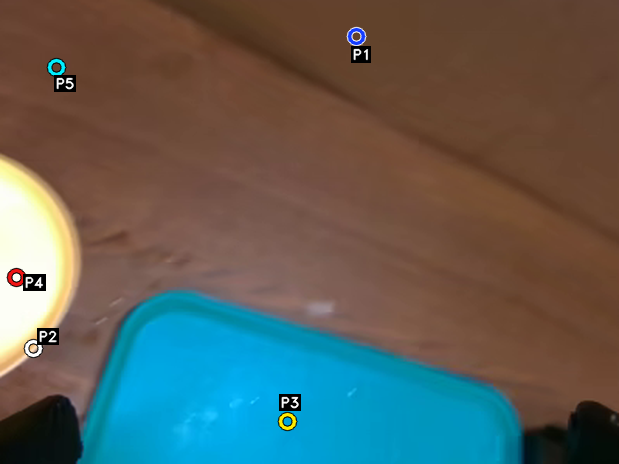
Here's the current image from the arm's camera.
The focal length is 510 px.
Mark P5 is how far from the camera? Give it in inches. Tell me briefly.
Depth: 18.2 inches.
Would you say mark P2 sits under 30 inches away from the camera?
yes
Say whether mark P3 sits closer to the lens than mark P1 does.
yes
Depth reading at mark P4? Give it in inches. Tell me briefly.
Roughly 15.1 inches from the viewpoint.
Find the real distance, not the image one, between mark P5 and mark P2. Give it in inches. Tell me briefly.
Around 10.1 inches.
